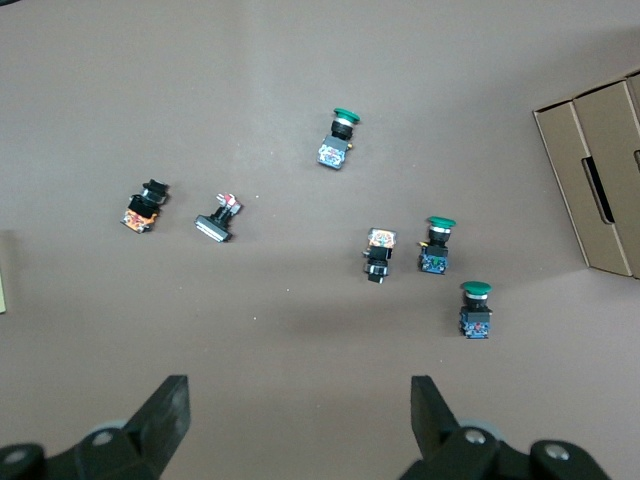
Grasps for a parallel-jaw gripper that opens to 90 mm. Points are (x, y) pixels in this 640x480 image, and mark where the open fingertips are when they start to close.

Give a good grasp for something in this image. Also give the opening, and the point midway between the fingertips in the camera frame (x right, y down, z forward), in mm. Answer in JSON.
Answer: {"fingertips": [[202, 201], [240, 243]], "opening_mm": 81, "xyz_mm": [-146, -28, 562]}

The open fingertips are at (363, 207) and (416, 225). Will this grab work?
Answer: No

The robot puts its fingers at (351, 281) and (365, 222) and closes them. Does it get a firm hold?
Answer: No

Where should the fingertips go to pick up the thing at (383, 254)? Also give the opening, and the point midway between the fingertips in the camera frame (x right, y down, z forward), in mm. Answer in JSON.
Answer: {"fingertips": [[356, 249], [396, 259]], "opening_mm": 59, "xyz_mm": [78, 19, 563]}

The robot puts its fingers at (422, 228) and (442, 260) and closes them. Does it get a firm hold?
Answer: No

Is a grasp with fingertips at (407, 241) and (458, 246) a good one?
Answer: Yes

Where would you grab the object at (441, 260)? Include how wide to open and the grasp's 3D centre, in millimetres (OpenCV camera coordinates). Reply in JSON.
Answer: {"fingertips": [[414, 240], [451, 247]], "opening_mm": 55, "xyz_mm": [159, 4, 558]}

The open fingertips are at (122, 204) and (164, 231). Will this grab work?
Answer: Yes

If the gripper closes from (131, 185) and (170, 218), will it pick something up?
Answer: Yes

